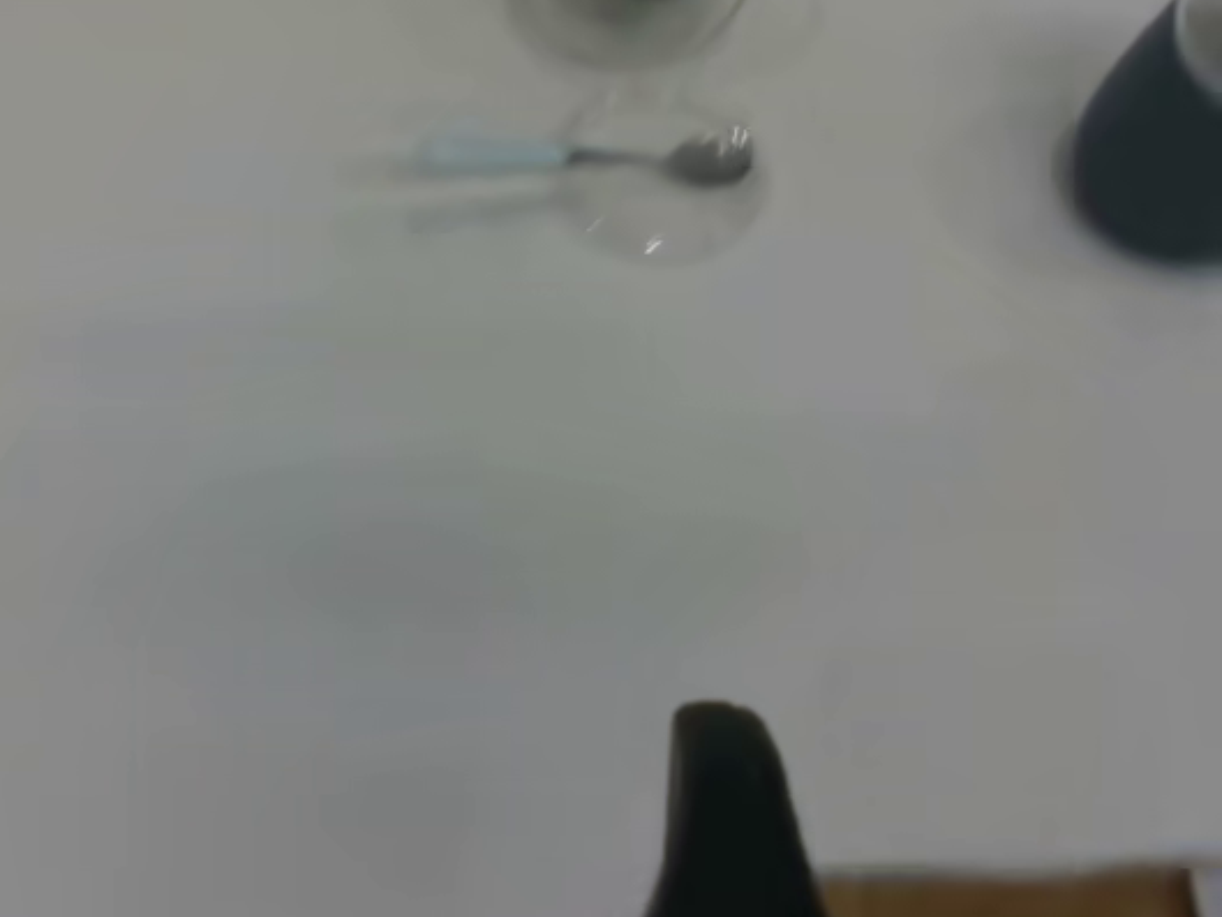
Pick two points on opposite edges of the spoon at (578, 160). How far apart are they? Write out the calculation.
Actual size: about 13.8 cm
Edges: (421, 164), (754, 156)
Apparent size = sqrt((754 - 421)^2 + (164 - 156)^2) = 333 px
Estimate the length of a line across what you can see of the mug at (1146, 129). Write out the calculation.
Actual size: about 9.1 cm
Edges: (1146, 31), (1146, 255)
Apparent size = 255 - 31 = 224 px
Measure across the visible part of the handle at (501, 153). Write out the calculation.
Actual size: about 6.2 cm
Edges: (419, 153), (569, 153)
Apparent size = 569 - 419 = 150 px
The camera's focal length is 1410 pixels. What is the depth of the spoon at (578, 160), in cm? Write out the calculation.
Distance = focal length * actual size / apparent size = 1410 * 13.8 / 333 = 58.4 cm
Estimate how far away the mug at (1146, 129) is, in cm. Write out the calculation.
Distance = focal length * actual size / apparent size = 1410 * 9.1 / 224 = 57.3 cm
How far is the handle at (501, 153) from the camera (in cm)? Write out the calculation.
Distance = focal length * actual size / apparent size = 1410 * 6.2 / 150 = 58.3 cm
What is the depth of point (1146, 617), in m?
0.518
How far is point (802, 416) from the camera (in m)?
0.543
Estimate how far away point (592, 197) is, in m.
0.579
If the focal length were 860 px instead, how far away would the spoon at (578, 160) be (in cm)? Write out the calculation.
Distance = focal length * actual size / apparent size = 860 * 13.8 / 333 = 35.6 cm
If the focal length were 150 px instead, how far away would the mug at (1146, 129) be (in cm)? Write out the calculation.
Distance = focal length * actual size / apparent size = 150 * 9.1 / 224 = 6.1 cm
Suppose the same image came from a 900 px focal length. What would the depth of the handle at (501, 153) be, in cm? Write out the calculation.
Distance = focal length * actual size / apparent size = 900 * 6.2 / 150 = 37.2 cm
